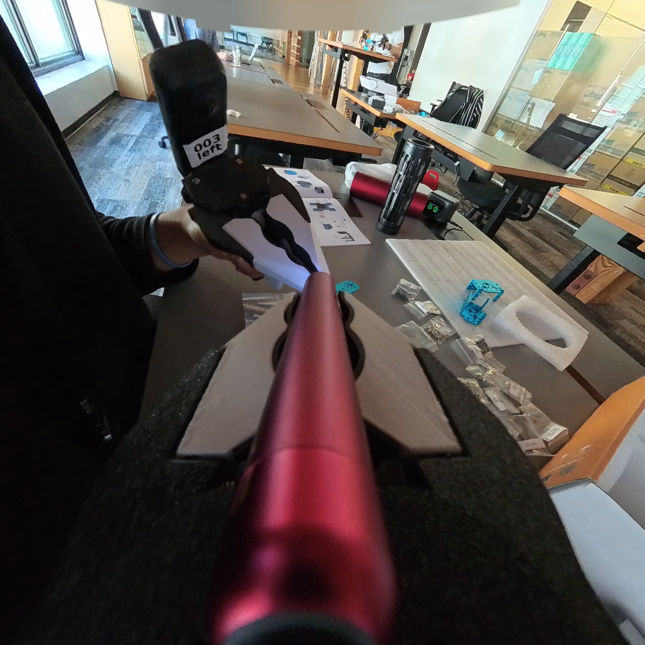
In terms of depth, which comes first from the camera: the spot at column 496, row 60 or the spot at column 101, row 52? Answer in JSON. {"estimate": "spot at column 101, row 52"}
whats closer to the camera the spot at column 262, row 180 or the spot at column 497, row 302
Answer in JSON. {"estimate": "spot at column 262, row 180"}
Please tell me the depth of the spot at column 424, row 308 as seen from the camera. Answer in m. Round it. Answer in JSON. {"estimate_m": 0.44}
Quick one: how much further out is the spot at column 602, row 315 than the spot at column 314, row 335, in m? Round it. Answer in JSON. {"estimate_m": 1.98}
